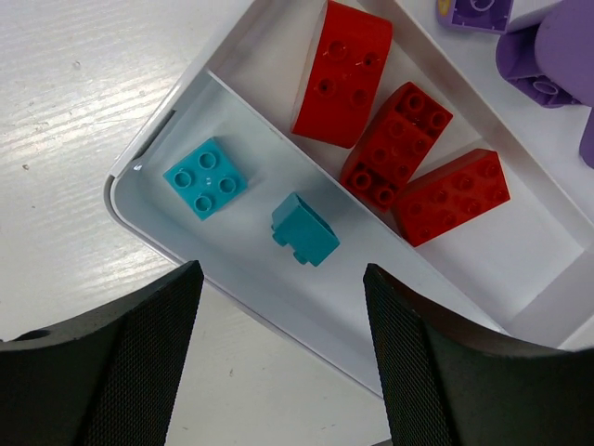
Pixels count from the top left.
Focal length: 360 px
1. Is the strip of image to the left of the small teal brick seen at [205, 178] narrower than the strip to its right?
yes
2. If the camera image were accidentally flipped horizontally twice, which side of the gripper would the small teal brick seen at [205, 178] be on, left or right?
left
